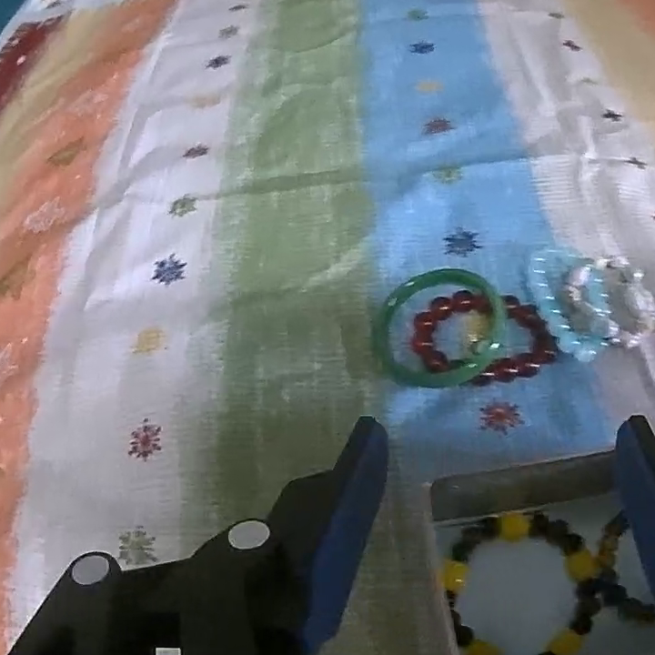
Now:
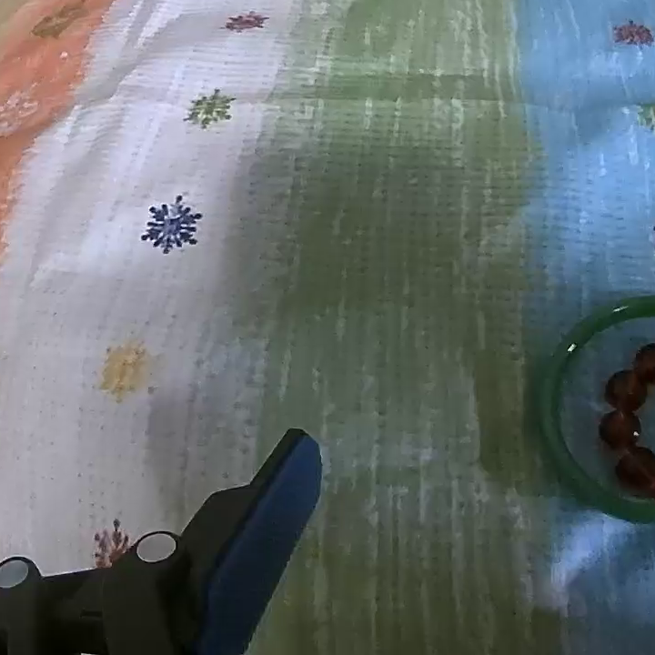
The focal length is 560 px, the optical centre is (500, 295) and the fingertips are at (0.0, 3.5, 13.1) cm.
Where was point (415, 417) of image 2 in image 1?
[309, 348]
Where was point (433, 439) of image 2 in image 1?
[319, 358]
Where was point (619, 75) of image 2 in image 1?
[426, 153]
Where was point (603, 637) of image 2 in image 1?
[422, 453]
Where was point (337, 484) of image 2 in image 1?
[267, 383]
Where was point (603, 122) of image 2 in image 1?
[414, 183]
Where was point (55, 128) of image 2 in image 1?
[84, 222]
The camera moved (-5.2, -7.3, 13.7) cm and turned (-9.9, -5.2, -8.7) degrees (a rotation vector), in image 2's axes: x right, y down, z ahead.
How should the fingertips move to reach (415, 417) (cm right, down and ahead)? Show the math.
In image 1: (309, 348)
Lens distortion: small
Without the rotation = (309, 348) rotated by (9.9, 5.2, 8.7) degrees = (365, 226)
Parallax in y = 226 - 417 = -191 px
Pixels from centre = 226 - 295 = -69 px
Depth = (focal length · move down - pixels from centre · move ahead) / parallax = (560 · (-7.3) - (-69) · 13.7) / (-191) = (-4088 - (-945.3)) / (-191) = -3142.7 / (-191) = 16.5 cm
Right of the camera = (x - centre x) · depth / focal length = (415 - 500) · 16.5 / 560 = -2.5 cm
Down from the camera = (y - centre y) · depth / focal length = (417 - 295) · 16.5 / 560 = 3.6 cm
From the fingertips = (right, down, depth) - fingertips = (-2.5, 3.6, 16.5) - (0.0, 3.5, 13.1) = (-2.5, 0.1, 3.4) cm
Between the fingers? no
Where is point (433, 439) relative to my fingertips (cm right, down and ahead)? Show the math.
In image 1: (319, 358)
Lens distortion: small
Without the rotation = (319, 358) rotated by (9.9, 5.2, 8.7) degrees = (374, 237)
Parallax in y = 237 - 439 = -202 px
Pixels from centre = 237 - 295 = -58 px
Depth = (focal length · move down - pixels from centre · move ahead) / parallax = (560 · (-7.3) - (-58) · 13.7) / (-202) = (-4088 - (-794.6)) / (-202) = -3293.4 / (-202) = 16.3 cm
Right of the camera = (x - centre x) · depth / focal length = (433 - 500) · 16.3 / 560 = -2.0 cm
Down from the camera = (y - centre y) · depth / focal length = (439 - 295) · 16.3 / 560 = 4.2 cm
From the fingertips = (right, down, depth) - fingertips = (-2.0, 4.2, 16.3) - (0.0, 3.5, 13.1) = (-2.0, 0.7, 3.2) cm
Between the fingers? no
